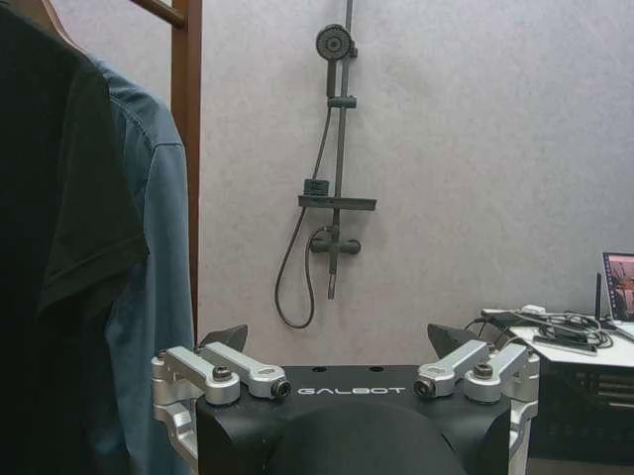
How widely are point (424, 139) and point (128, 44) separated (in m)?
1.20

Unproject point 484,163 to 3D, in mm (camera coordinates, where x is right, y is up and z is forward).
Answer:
(623, 301, 1454)

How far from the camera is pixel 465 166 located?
1460 mm

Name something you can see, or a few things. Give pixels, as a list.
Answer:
- garment (152, 258)
- rack post (190, 147)

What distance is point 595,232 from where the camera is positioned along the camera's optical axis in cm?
145.2

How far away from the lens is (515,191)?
1457 millimetres

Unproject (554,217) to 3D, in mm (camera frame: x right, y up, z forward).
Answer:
(887, 101, 1457)

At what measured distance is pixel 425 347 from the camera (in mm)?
1531

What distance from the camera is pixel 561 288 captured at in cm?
147.9

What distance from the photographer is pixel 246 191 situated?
1.52 m

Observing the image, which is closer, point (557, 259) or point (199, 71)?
point (199, 71)

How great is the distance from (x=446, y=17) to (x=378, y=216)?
2.518ft

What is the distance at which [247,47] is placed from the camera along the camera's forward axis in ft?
4.82

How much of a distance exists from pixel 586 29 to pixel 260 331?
5.426 ft

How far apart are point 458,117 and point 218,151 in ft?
3.01

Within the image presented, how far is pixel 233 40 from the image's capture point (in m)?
1.47

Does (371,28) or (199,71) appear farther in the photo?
(371,28)
